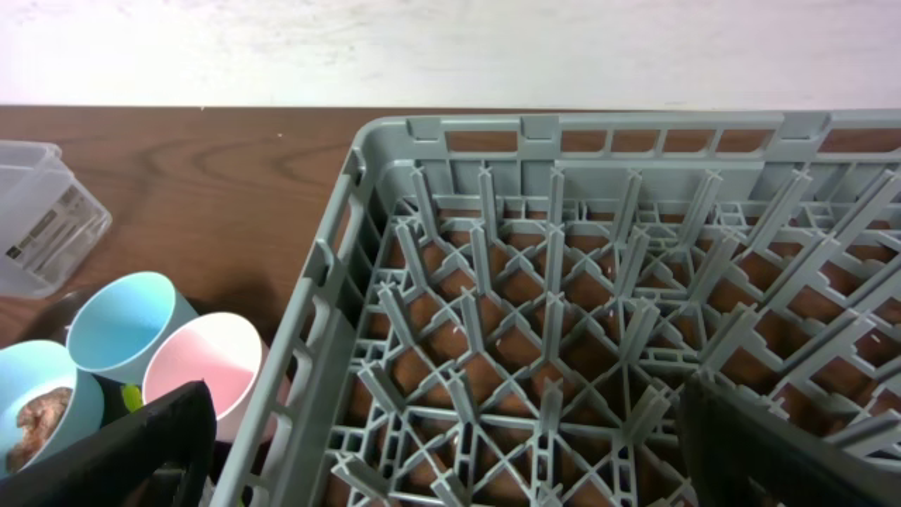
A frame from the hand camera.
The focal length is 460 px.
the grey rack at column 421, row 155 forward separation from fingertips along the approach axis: 33 cm
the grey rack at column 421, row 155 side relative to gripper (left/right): left
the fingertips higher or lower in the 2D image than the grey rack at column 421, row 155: lower
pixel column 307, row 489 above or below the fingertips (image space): below
